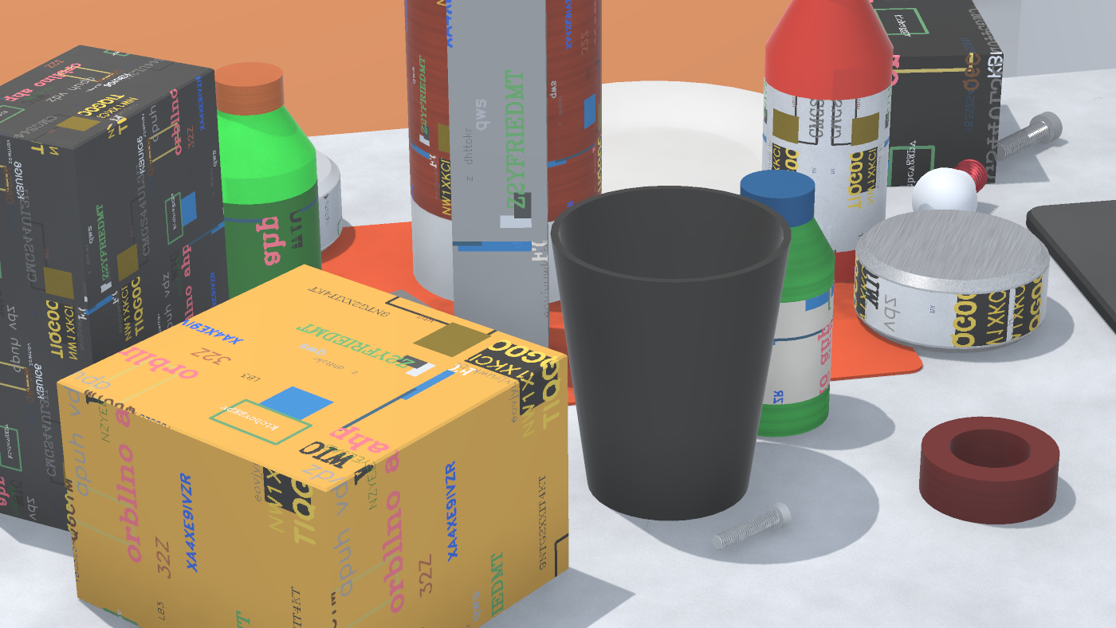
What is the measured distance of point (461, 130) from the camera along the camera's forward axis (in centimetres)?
111.9

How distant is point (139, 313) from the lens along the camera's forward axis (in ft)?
3.367

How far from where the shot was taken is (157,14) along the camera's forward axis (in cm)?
171.7

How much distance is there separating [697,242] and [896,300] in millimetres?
136

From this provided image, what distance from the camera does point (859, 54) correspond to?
1.203 metres

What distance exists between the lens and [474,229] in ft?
3.733

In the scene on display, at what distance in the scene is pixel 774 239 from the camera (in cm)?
104.5

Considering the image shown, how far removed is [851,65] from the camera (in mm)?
1201

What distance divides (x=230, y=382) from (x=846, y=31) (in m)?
0.375

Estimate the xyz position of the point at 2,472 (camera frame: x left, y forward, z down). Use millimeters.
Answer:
(215, 1049, 61)

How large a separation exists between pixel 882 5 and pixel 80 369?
543mm

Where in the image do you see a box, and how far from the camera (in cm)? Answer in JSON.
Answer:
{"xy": [317, 465], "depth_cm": 90.3}

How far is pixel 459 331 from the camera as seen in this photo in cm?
99.6

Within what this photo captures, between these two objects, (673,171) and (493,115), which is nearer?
(493,115)

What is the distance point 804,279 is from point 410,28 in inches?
8.98

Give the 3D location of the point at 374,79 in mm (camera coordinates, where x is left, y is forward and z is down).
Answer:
(120, 1766, -153)

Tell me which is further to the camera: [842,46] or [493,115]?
[842,46]

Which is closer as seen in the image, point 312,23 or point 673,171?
point 673,171
